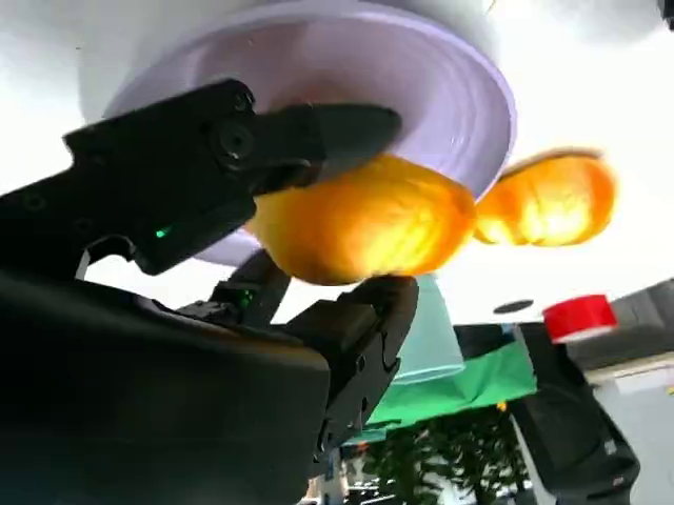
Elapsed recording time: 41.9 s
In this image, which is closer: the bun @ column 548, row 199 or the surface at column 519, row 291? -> The bun @ column 548, row 199.
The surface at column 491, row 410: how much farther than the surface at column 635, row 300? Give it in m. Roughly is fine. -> Depth difference is 2.24 meters.
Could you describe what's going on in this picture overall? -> A black robotic gripper is holding a shiny orange-yellow item that looks like a bread roll, in front of a lavender dish on a white surface. A similar item lies nearby, and there is a red object, a pale green container and some green material further off. Trees can be seen at the bottom of the view.
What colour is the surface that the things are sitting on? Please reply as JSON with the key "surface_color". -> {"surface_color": "white"}
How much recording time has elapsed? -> The elapsed recording time is 41.9 s.
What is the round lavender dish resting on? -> A white surface
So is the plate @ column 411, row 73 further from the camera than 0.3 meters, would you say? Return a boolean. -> false
